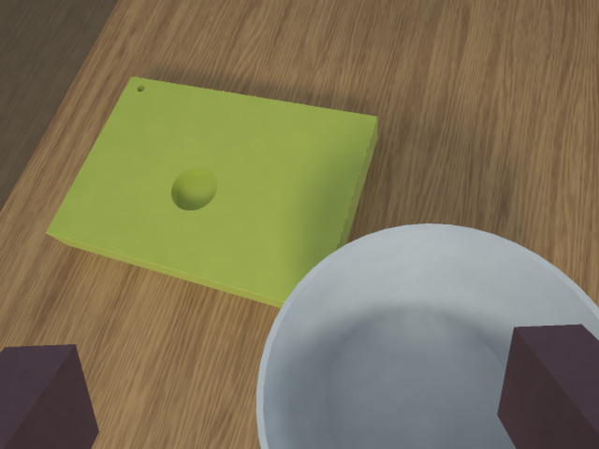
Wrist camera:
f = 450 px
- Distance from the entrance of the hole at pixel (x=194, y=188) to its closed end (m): 0.01m
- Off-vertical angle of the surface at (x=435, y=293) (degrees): 12 deg
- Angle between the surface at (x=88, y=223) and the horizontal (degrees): 0 deg
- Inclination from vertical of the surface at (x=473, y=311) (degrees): 12 deg
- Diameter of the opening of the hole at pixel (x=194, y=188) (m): 0.04m
